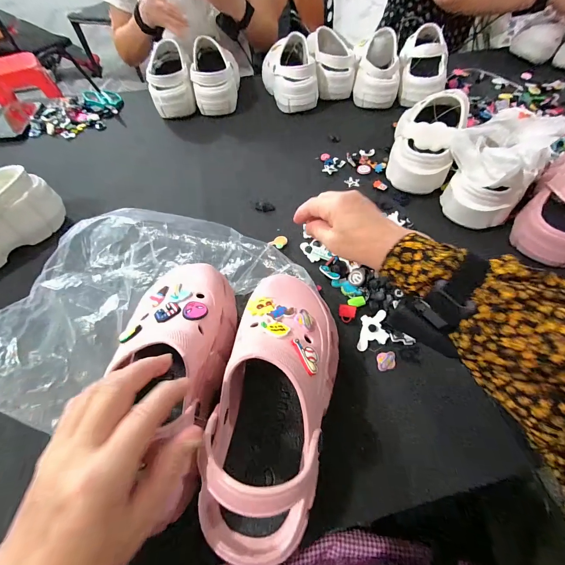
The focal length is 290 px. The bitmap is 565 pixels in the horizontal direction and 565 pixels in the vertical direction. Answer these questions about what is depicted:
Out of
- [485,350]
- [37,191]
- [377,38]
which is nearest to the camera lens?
[485,350]

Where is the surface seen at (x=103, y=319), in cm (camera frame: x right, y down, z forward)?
(-19.7, 4.1, 31.7)

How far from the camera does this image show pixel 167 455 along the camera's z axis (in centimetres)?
17.4

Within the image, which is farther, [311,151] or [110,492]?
[311,151]

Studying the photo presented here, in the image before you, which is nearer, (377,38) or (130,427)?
(130,427)

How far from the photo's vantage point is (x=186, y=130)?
679mm

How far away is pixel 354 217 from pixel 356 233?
16 mm

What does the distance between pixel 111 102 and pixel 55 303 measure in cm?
66.4

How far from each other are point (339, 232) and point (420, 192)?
11.91 inches

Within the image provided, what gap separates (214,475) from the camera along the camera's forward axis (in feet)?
0.62

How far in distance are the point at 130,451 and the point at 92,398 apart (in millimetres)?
44

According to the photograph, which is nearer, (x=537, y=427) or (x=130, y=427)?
(x=130, y=427)

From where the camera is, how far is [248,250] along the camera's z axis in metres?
0.43

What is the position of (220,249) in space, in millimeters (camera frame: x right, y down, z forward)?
(-88, -47, 411)

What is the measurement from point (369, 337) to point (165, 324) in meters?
0.24

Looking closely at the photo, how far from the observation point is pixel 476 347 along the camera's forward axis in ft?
0.79

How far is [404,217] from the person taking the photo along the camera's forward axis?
1.534ft

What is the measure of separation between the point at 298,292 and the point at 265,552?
222 mm

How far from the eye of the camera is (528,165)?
397 millimetres

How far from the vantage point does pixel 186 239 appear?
0.39 meters

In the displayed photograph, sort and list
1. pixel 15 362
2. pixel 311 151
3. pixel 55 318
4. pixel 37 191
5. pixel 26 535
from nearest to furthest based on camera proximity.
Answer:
pixel 26 535 → pixel 15 362 → pixel 55 318 → pixel 37 191 → pixel 311 151

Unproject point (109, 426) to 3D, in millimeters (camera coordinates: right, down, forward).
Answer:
(-103, 86, 171)

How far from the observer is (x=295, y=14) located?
1423 millimetres
